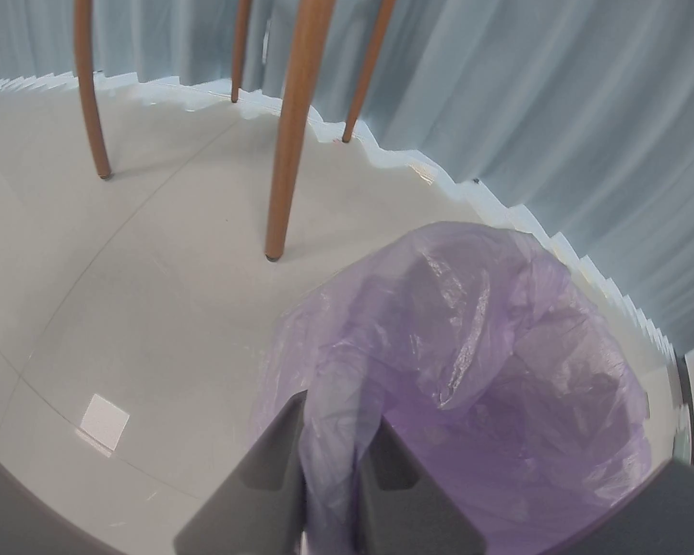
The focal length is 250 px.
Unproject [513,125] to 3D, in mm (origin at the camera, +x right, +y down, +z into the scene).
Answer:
(429, -374, 502)

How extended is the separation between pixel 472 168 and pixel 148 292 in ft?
2.39

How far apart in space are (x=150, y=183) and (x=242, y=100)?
0.40 meters

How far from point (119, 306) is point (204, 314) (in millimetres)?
119

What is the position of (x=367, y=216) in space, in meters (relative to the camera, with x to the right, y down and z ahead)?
(0.040, -0.118, 0.475)

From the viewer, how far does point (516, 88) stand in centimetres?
38.9

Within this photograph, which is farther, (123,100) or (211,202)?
(123,100)

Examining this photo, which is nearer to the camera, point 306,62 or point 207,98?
point 306,62

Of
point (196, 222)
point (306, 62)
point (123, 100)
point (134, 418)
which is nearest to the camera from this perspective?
point (306, 62)

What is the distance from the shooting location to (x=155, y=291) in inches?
10.73

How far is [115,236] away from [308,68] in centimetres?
36.0

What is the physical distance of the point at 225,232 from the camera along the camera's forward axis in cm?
35.4

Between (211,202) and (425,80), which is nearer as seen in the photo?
(211,202)

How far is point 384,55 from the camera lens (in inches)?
18.41

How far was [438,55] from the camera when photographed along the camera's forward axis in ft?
1.28

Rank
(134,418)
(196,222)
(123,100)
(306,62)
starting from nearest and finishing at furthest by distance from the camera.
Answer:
(306,62)
(134,418)
(196,222)
(123,100)

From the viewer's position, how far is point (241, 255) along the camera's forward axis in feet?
1.13

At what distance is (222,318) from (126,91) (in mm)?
820

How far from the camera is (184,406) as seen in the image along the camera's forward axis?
22.5cm

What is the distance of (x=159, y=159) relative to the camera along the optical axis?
0.38 metres

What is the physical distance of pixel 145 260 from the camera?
0.29 meters

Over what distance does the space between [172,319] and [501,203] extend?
80.2cm

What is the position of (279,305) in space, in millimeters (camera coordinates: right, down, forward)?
(-91, 39, 326)
